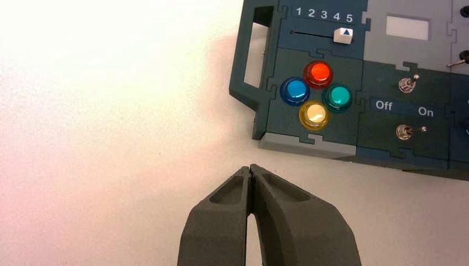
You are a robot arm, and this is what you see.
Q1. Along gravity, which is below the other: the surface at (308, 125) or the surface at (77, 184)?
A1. The surface at (77, 184)

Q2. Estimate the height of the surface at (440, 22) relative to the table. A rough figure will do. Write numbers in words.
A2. Three inches

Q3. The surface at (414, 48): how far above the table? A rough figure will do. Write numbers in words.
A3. Three inches

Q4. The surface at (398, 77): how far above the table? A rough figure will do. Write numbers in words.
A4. Three inches

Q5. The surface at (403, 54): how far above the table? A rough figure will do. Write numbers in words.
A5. Three inches

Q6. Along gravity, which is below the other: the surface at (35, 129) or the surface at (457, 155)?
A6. The surface at (35, 129)

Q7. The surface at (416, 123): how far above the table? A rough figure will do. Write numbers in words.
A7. Three inches

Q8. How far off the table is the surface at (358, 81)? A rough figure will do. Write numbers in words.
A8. Three inches

